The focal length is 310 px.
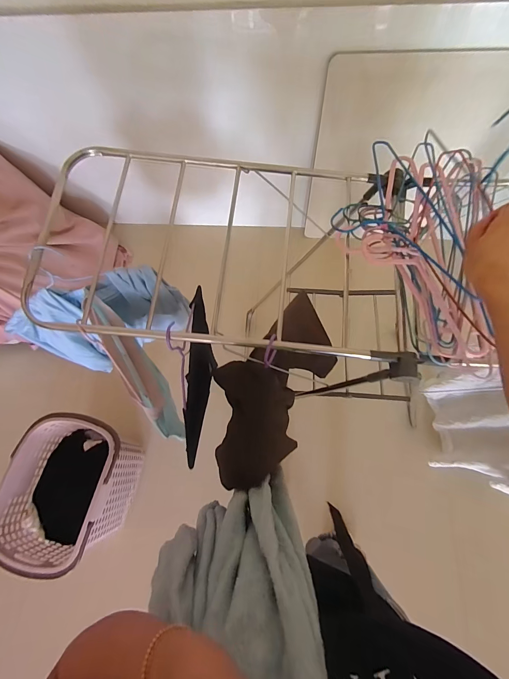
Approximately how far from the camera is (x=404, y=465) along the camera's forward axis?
1360mm

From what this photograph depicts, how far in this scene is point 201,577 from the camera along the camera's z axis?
15.60 inches

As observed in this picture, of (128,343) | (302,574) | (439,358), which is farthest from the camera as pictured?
(128,343)

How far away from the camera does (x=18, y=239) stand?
1.283 meters

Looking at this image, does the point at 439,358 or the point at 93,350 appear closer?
the point at 439,358

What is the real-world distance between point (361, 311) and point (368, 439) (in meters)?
0.646

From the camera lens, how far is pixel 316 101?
1148mm

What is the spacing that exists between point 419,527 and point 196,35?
78.48 inches

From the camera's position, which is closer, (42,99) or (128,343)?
(128,343)

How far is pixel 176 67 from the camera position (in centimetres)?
113.2

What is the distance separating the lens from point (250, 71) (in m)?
1.108

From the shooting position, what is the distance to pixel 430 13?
101.1 cm

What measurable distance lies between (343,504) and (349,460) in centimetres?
18.1

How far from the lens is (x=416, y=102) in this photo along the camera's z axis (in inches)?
44.17

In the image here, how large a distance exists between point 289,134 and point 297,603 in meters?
1.439

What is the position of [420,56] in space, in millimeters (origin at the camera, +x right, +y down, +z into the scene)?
(548, -934, 1027)

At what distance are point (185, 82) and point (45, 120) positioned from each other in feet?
2.934

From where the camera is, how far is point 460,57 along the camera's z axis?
3.307 feet

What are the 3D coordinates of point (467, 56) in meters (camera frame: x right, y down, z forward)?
(0.693, -0.920, 1.011)

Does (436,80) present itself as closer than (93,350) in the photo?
No

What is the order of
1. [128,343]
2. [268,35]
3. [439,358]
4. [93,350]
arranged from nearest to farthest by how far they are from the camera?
[439,358] < [128,343] < [93,350] < [268,35]

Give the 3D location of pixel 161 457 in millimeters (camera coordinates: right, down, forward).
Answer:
(-405, 513, 1359)

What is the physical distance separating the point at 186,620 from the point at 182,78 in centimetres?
152.4
